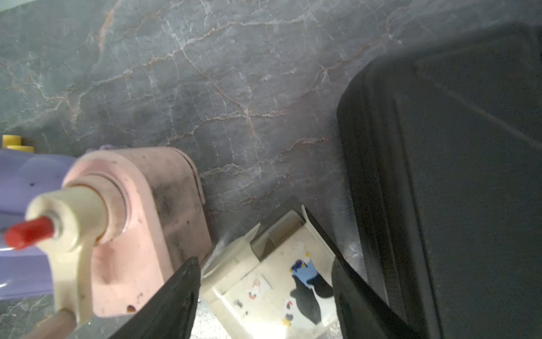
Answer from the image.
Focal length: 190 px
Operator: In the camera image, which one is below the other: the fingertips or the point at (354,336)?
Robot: the point at (354,336)
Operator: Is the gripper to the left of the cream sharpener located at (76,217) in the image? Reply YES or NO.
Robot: NO
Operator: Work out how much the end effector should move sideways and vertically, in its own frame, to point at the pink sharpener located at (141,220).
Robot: left: 6.6 centimeters and up: 2.0 centimeters
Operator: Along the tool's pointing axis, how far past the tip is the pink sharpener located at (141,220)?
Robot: approximately 1.3 centimeters
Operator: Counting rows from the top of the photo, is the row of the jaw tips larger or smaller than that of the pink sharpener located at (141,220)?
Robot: larger
